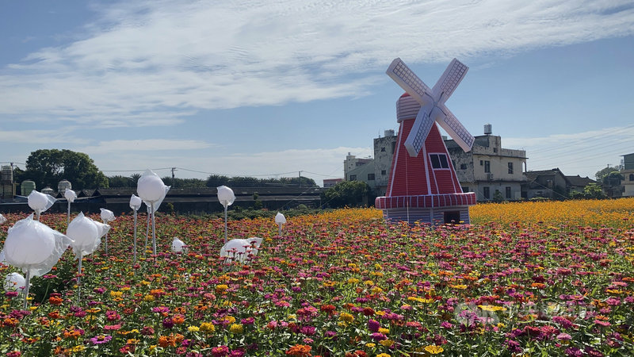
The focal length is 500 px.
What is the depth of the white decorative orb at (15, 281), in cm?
726.2
